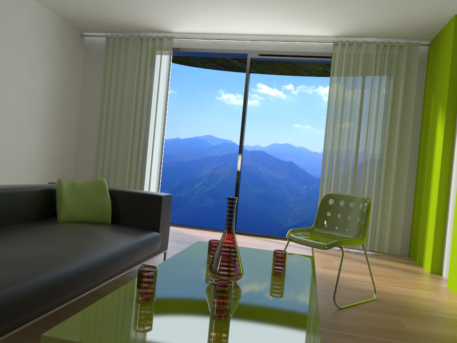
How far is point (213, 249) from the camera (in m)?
2.192
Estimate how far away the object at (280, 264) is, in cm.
210.3
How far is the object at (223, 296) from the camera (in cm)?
143.8
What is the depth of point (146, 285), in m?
1.497
